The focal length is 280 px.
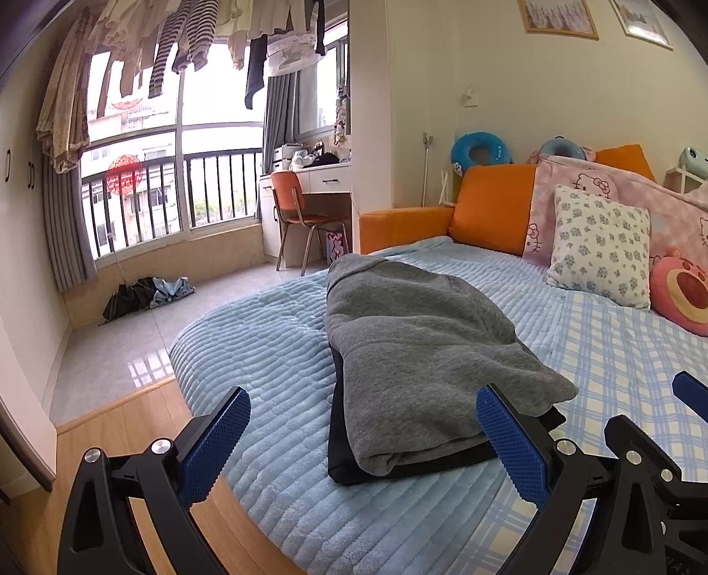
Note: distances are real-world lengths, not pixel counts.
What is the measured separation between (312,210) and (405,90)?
118.4 cm

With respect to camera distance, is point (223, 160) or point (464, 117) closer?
point (464, 117)

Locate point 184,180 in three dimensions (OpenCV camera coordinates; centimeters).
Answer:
(-150.8, -98.7, 206.7)

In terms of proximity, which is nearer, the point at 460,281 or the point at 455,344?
the point at 455,344

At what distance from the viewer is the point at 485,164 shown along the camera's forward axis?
126.0cm

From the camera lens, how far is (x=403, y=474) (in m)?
0.23

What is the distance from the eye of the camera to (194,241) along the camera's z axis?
2.13 metres

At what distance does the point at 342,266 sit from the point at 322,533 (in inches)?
15.02

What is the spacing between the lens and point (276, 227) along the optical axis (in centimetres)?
239.0

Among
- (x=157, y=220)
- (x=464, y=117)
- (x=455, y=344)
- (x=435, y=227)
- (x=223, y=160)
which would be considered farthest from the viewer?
(x=223, y=160)

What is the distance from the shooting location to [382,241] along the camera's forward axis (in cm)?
100.8

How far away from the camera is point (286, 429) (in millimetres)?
302

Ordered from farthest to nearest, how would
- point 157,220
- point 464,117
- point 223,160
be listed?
1. point 223,160
2. point 157,220
3. point 464,117

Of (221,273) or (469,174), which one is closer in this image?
(469,174)

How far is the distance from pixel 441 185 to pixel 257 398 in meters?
1.49

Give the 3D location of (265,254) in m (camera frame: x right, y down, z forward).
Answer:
(-0.858, -0.333, 2.645)

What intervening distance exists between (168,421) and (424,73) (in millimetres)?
2100

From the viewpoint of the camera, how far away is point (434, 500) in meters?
0.20

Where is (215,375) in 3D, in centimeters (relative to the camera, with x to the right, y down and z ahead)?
(-21.8, 13.4, 38.8)

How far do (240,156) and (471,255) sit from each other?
7.841ft

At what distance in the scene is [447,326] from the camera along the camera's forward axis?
316 millimetres

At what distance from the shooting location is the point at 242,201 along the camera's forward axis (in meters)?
2.56

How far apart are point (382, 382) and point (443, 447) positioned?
0.282 ft
